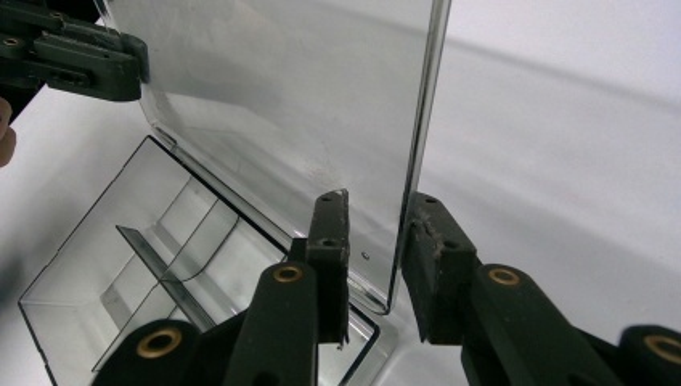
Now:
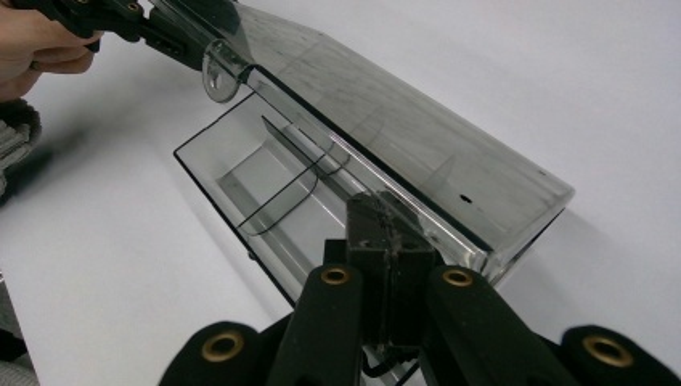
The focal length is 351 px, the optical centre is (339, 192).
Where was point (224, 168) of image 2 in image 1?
[107, 281]
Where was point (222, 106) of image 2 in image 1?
[106, 206]
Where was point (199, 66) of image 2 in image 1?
moved
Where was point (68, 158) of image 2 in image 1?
out of view
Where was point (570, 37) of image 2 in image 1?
[441, 42]
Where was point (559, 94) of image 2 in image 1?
[428, 124]
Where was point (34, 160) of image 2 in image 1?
out of view
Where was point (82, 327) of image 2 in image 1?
out of view
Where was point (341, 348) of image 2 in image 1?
on the gripper
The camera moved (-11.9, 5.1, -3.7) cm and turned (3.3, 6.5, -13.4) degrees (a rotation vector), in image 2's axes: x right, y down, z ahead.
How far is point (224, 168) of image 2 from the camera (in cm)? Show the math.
Match in image 1: (107, 281)
Lens distortion: small
With the camera's turn undone = (107, 281) rotated by (-3.3, -6.5, 13.4) degrees = (23, 244)
Shift in x = 23 - 224 = -201 px
Pixels from centre = 23 - 339 = -316 px
Depth = (focal length · move right - pixels from centre · move ahead) / shift = (351 · (-11.9) - (-316) · (-3.7)) / (-201) = (-4176.9 - 1169.2) / (-201) = -5346.1 / (-201) = 26.6 cm
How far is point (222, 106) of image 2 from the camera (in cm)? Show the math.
Match in image 1: (106, 206)
Lens distortion: small
With the camera's turn undone = (106, 206) rotated by (-3.3, -6.5, 13.4) degrees = (45, 164)
Shift in x = 45 - 222 = -177 px
Pixels from centre = 45 - 339 = -294 px
Depth = (focal length · move right - pixels from centre · move ahead) / shift = (351 · (-11.9) - (-294) · (-3.7)) / (-177) = (-4176.9 - 1087.8) / (-177) = -5264.7 / (-177) = 29.7 cm
